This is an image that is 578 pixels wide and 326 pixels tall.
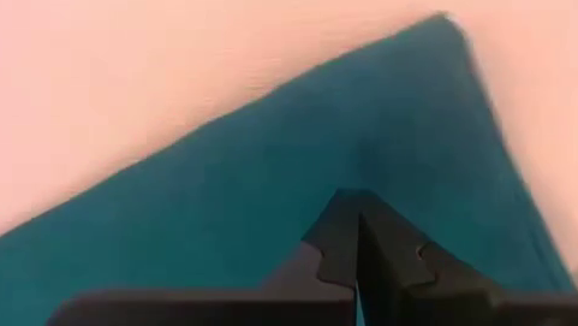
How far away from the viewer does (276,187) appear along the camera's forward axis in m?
0.120

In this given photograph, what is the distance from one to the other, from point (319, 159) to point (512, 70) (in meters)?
0.064

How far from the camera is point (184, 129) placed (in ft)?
0.408

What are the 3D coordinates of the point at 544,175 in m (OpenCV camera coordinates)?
(0.083, 0.004, 0.119)

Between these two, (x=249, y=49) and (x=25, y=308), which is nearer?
(x=249, y=49)

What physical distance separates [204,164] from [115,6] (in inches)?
2.08

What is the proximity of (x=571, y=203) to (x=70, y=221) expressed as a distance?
163 millimetres

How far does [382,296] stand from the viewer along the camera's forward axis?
72 millimetres

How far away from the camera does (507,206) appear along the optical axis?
0.376ft

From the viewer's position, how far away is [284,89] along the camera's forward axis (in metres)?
0.114

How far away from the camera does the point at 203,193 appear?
0.123m

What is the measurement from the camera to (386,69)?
109 mm

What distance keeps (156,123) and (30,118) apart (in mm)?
40

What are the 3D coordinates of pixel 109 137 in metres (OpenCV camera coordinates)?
(-0.056, -0.008, 0.127)

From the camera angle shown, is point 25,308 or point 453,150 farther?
point 25,308

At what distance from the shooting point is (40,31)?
12.0 cm

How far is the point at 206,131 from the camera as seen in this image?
120 millimetres

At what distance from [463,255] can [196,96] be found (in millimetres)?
96

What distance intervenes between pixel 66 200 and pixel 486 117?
0.136 meters

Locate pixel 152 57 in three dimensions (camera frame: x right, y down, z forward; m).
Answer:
(-0.041, -0.032, 0.119)
